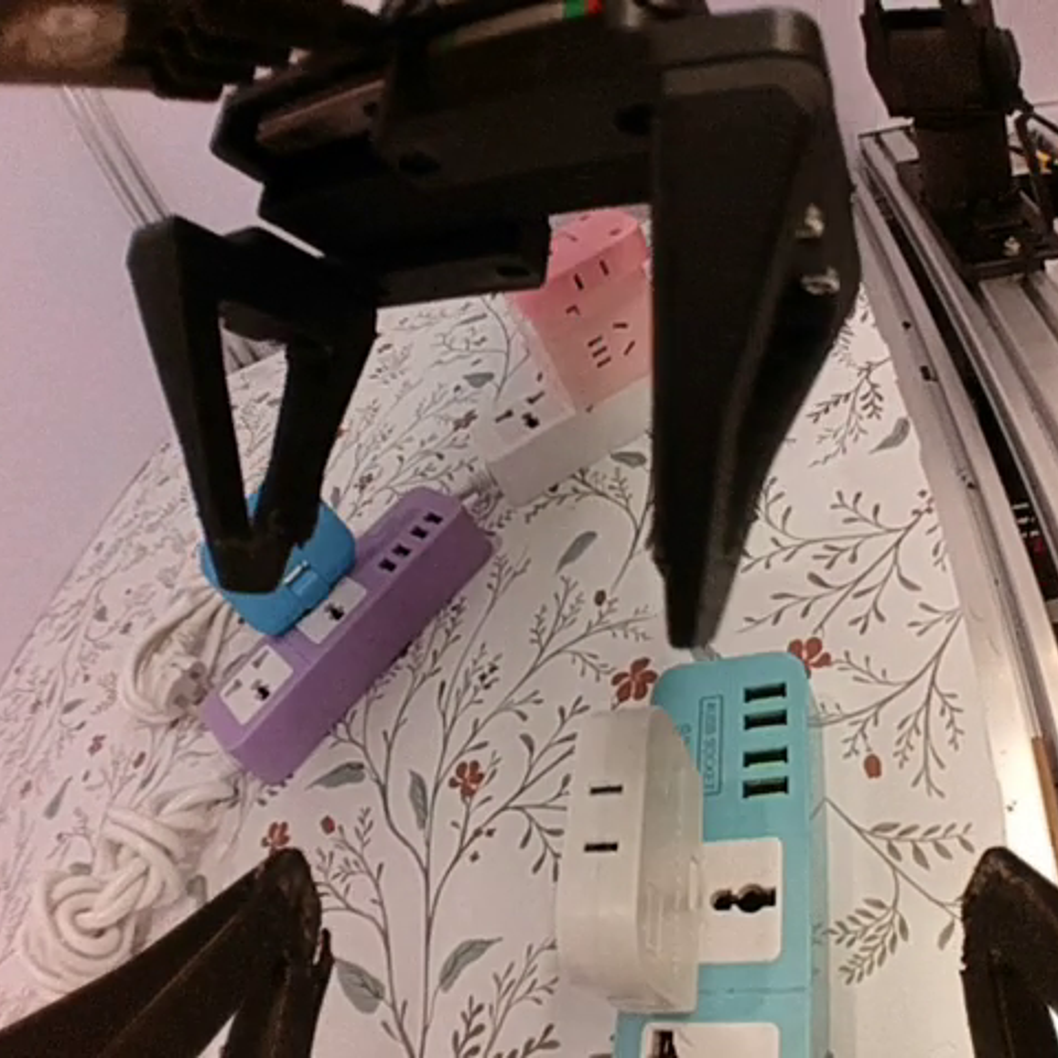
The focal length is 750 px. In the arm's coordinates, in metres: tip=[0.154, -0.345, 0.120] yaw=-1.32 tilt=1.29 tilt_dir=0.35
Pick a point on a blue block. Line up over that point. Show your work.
Blue block: pixel (325, 560)
Where the gripper would land: (764, 1012)
Gap right in the picture ≈ -0.179 m
Gap up in the picture ≈ 0.192 m
Picture right, in the arm's axes = (cos(yaw), sin(yaw)) = (cos(-1.32), sin(-1.32)) = (0.248, -0.969)
Picture up, in the arm's axes = (-sin(yaw), cos(yaw)) = (0.969, 0.248)
Move = gap right × picture right + gap up × picture up = -0.179 × (0.248, -0.969) + 0.192 × (0.969, 0.248) = (0.142, 0.221) m
New position = tip + move = (0.154, -0.345) + (0.142, 0.221) = (0.296, -0.124) m
Length of the move = √(0.142² + 0.221²) = 0.263 m
Lined up before the move (within 0.02 m)? 0.263 ≥ 0.02, so no
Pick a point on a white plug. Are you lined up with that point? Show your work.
White plug: pixel (629, 882)
Where the gripper would land: (764, 1012)
Gap right in the picture ≈ -0.015 m
Gap up in the picture ≈ 0.018 m
Picture right, in the arm's axes = (cos(yaw), sin(yaw)) = (cos(-1.32), sin(-1.32)) = (0.248, -0.969)
Picture up, in the arm's axes = (-sin(yaw), cos(yaw)) = (0.969, 0.248)
Move = gap right × picture right + gap up × picture up = -0.015 × (0.248, -0.969) + 0.018 × (0.969, 0.248) = (0.014, 0.019) m
New position = tip + move = (0.154, -0.345) + (0.014, 0.019) = (0.168, -0.326) m
Length of the move = √(0.014² + 0.019²) = 0.024 m
Lined up (within 0.02 m)? 0.024 ≥ 0.02, so no
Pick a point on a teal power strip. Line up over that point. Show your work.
Teal power strip: pixel (741, 710)
Where the gripper would land: (764, 1012)
Gap right in the picture ≈ 0.000 m
Gap up in the picture ≈ 0.089 m
Picture right, in the arm's axes = (cos(yaw), sin(yaw)) = (cos(-1.32), sin(-1.32)) = (0.248, -0.969)
Picture up, in the arm's axes = (-sin(yaw), cos(yaw)) = (0.969, 0.248)
Move = gap right × picture right + gap up × picture up = 0.000 × (0.248, -0.969) + 0.089 × (0.969, 0.248) = (0.086, 0.022) m
New position = tip + move = (0.154, -0.345) + (0.086, 0.022) = (0.240, -0.323) m
Length of the move = √(0.086² + 0.022²) = 0.089 m
Lined up before the move (within 0.02 m)? 0.089 ≥ 0.02, so no
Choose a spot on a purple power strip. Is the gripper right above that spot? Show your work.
Purple power strip: pixel (281, 704)
Where the gripper would land: (764, 1012)
Gap right in the picture ≈ -0.195 m
Gap up in the picture ≈ 0.127 m
Picture right, in the arm's axes = (cos(yaw), sin(yaw)) = (cos(-1.32), sin(-1.32)) = (0.248, -0.969)
Picture up, in the arm's axes = (-sin(yaw), cos(yaw)) = (0.969, 0.248)
Move = gap right × picture right + gap up × picture up = -0.195 × (0.248, -0.969) + 0.127 × (0.969, 0.248) = (0.075, 0.220) m
New position = tip + move = (0.154, -0.345) + (0.075, 0.220) = (0.229, -0.125) m
Length of the move = √(0.075² + 0.220²) = 0.232 m
Lined up (within 0.02 m)? 0.232 ≥ 0.02, so no
